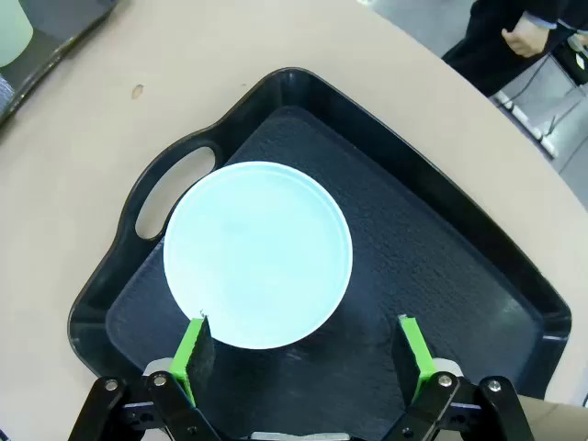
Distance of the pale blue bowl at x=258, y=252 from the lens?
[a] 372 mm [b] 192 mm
[b]
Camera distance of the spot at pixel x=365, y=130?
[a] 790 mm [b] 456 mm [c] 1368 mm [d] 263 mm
[d]
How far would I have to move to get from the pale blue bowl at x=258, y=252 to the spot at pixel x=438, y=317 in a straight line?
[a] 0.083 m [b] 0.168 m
[b]
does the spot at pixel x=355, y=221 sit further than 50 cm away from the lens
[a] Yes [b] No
[b]
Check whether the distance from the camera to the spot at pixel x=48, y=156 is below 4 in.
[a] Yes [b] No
[b]
